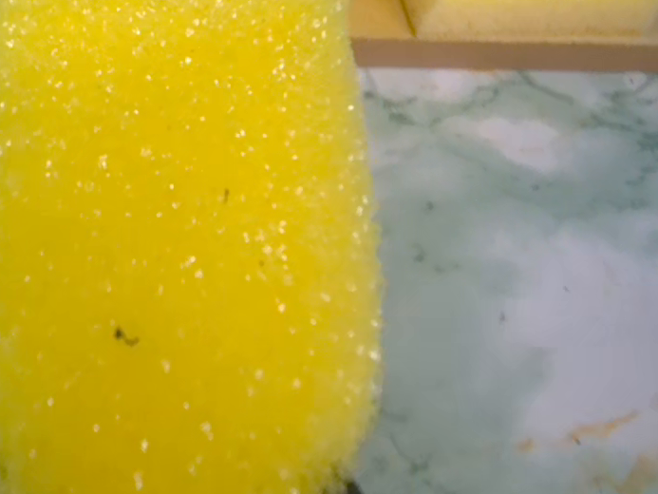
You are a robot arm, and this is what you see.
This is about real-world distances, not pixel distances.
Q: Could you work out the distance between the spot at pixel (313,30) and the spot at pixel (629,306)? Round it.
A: 10 cm.
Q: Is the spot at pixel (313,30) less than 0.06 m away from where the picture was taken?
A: Nope.
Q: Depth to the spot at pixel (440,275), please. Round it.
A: 17 cm.
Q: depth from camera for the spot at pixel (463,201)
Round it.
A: 18 cm.
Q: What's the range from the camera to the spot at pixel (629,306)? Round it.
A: 18 cm.
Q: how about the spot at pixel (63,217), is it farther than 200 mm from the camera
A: Nope.
